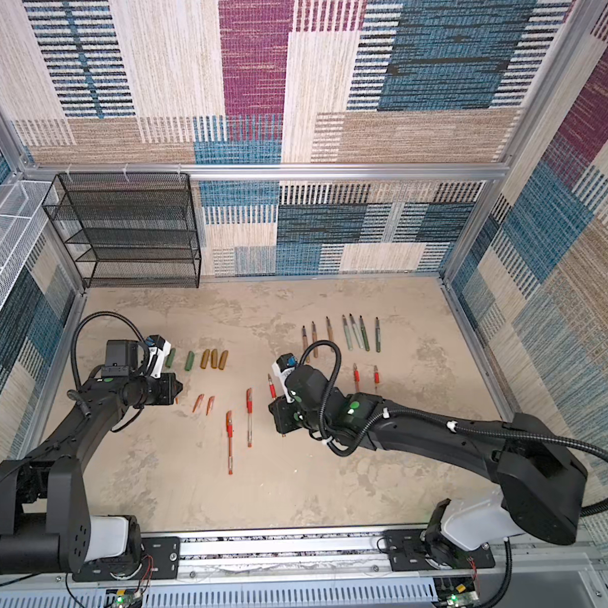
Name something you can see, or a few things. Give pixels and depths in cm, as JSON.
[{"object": "dark green pen", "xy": [366, 334], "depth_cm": 108.1}, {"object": "red gel pen", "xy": [230, 428], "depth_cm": 91.0}, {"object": "black wire mesh shelf", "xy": [122, 230], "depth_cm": 111.2}]
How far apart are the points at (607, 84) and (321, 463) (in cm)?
91.3
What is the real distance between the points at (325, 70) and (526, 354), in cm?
80.0
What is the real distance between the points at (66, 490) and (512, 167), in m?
1.132
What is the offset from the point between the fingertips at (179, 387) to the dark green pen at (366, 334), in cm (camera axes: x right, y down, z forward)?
49.0, -11.4, 18.5
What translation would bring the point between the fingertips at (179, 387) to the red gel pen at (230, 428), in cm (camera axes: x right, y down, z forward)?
11.7, 10.0, 1.3
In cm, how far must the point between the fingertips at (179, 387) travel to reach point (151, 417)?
12.1
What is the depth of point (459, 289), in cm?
120.9
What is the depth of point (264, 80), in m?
0.809
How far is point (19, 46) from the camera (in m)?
0.757
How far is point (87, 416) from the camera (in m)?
0.550
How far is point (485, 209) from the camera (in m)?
1.052
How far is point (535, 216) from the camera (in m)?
0.877
